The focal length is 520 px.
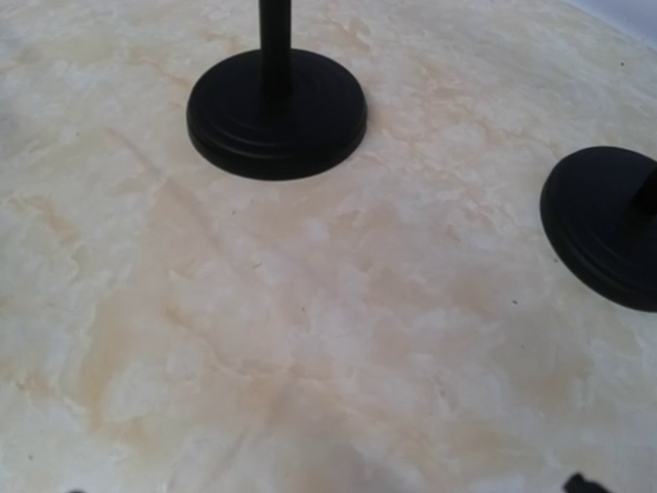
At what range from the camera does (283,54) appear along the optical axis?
29.0cm

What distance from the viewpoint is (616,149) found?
30.3cm

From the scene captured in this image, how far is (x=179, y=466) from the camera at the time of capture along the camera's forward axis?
0.202m

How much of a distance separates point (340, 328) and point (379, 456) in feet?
0.203

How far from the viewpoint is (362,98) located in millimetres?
317

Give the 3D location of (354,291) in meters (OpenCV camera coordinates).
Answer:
(0.015, 0.021, 0.255)

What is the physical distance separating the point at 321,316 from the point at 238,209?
79mm

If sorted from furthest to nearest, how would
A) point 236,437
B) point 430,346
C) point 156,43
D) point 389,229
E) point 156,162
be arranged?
point 156,43, point 156,162, point 389,229, point 430,346, point 236,437

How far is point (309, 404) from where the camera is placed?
8.70 inches

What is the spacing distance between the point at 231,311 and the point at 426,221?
11.5 cm

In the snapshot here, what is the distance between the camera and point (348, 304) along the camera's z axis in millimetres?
250

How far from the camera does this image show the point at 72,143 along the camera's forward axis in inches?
12.09

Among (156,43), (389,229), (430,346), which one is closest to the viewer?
(430,346)

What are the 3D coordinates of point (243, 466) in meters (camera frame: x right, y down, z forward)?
(-0.033, 0.090, 0.204)

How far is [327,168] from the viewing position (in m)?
0.300

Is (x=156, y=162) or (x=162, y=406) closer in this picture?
(x=162, y=406)

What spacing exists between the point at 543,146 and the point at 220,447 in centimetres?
26.4

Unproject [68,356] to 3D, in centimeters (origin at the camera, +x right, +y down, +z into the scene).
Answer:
(-11.9, 5.1, 22.7)

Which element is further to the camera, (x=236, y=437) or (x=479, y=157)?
(x=479, y=157)

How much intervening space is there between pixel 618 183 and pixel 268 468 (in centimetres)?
24.7

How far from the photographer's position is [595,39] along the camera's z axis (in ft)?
1.338

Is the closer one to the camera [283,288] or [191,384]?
[191,384]

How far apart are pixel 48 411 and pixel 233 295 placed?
10.1 centimetres
